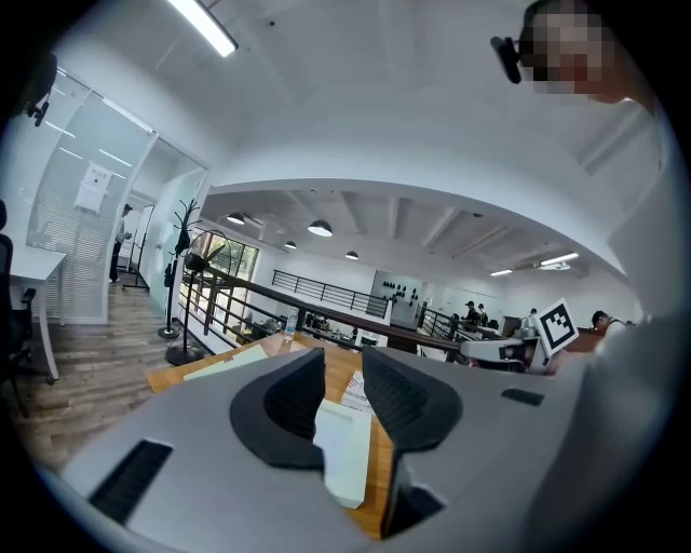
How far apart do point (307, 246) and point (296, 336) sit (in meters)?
6.33

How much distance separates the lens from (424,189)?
1.19 m

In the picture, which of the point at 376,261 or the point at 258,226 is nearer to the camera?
the point at 258,226

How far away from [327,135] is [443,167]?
130.9cm

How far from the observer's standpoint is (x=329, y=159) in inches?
57.93

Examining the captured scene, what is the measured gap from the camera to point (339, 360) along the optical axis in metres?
0.93

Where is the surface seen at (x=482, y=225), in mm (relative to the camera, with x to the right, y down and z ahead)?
(3706, -1216, 3454)

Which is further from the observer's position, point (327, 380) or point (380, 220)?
point (380, 220)

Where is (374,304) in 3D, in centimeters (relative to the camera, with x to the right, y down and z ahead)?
(133.9, 142.3, 678.1)

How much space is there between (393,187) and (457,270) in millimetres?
6258

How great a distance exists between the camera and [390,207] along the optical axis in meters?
4.36

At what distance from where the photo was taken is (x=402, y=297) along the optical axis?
6681mm

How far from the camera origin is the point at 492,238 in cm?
367.1

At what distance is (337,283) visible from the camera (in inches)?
279.13

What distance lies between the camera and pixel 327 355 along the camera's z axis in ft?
3.14

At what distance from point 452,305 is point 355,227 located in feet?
16.56

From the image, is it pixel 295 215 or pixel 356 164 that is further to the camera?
pixel 295 215
